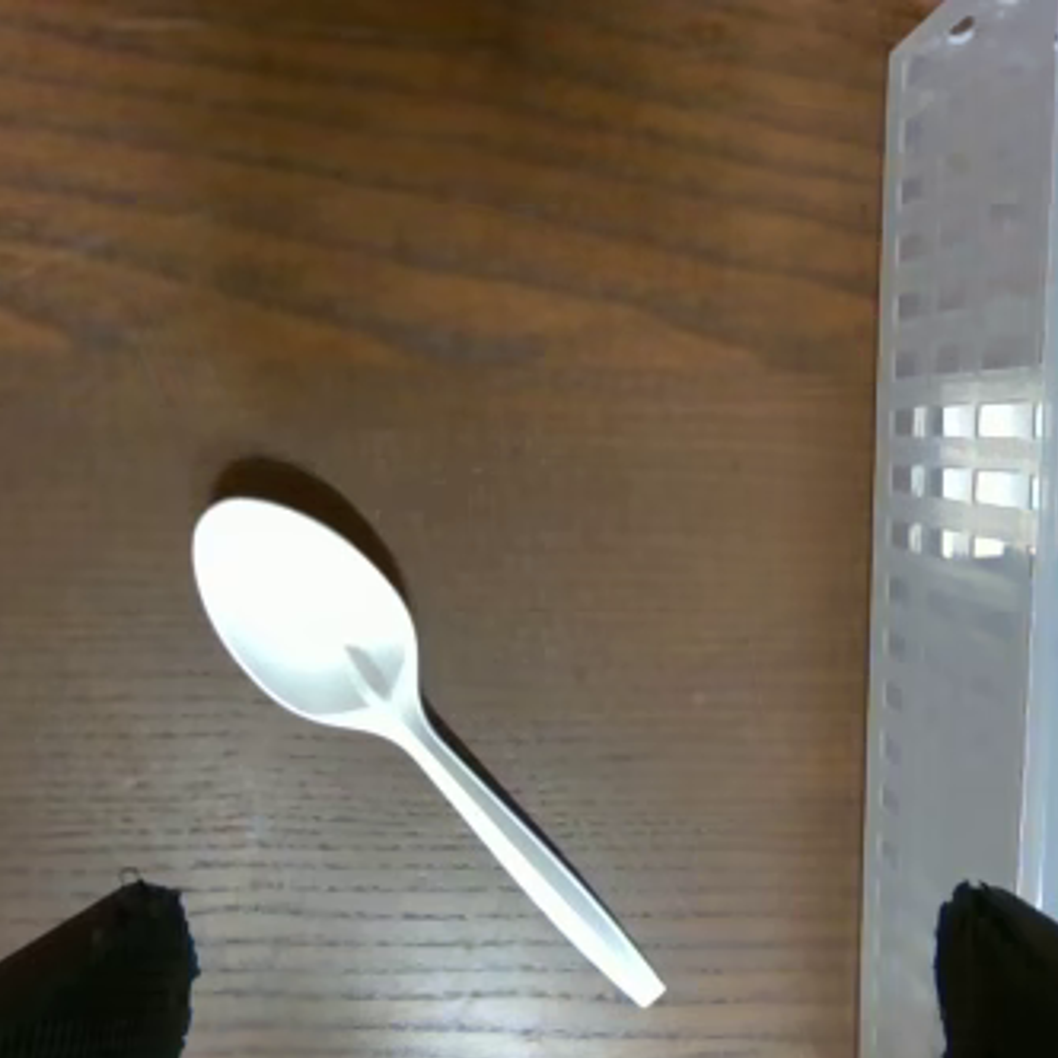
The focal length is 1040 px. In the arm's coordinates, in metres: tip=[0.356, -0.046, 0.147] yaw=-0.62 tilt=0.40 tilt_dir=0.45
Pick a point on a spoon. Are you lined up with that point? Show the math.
Spoon: pixel (307, 610)
Going straight down, the gripper lands at: (417, 652)
Offset right in the image ≈ -0.025 m
Offset up in the image ≈ 0.011 m
Image right, in the arm's axes = (cos(yaw), sin(yaw)) = (cos(-0.62), sin(-0.62)) = (0.814, -0.581)
Image up, in the arm's axes = (-sin(yaw), cos(yaw)) = (0.581, 0.814)
Move = offset right * image right + offset up * image up = -0.025 * (0.814, -0.581) + 0.011 * (0.581, 0.814) = (-0.014, 0.023) m
Target = tip + move = (0.356, -0.046) + (-0.014, 0.023) = (0.342, -0.023) m
Length of the move = sqrt((-0.014)^2 + 0.023^2) = 0.027 m
Lined up (within 0.02 m)? 0.027 >= 0.02, so no
